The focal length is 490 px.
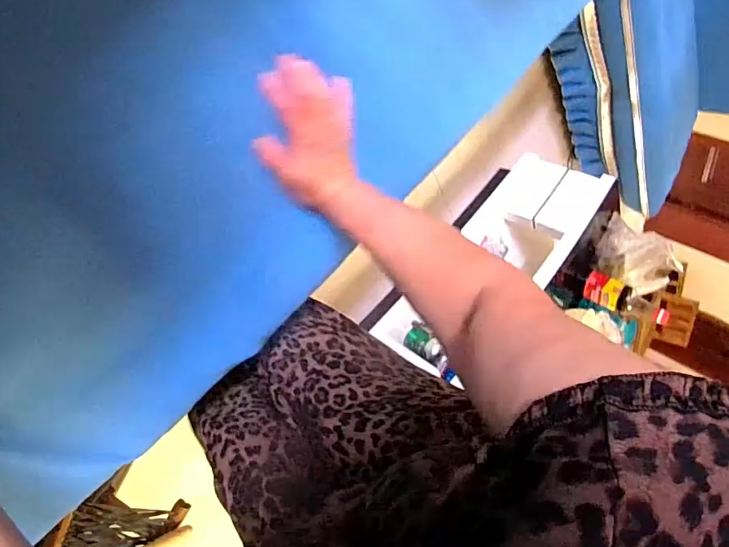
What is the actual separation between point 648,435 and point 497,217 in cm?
127.3

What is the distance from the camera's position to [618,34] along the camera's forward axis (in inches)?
47.36

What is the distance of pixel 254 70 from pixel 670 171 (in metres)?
1.906

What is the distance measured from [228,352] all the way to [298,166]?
228 millimetres

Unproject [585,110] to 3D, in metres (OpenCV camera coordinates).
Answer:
(0.813, -0.548, 1.565)

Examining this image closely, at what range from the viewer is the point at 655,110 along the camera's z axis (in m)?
1.385

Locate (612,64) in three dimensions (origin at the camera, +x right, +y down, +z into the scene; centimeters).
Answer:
(82.1, -62.5, 132.1)

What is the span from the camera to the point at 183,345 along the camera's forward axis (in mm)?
512

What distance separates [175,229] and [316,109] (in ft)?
0.652

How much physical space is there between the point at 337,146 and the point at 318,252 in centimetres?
12.6

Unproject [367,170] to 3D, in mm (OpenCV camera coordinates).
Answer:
(5, -129, 609)

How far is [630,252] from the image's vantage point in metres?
1.262

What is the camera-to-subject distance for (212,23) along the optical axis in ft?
1.365

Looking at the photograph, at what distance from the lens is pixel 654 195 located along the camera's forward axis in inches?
64.59

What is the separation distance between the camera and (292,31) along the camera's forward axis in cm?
47.5

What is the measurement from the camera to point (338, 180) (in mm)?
516

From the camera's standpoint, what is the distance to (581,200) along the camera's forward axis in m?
1.277
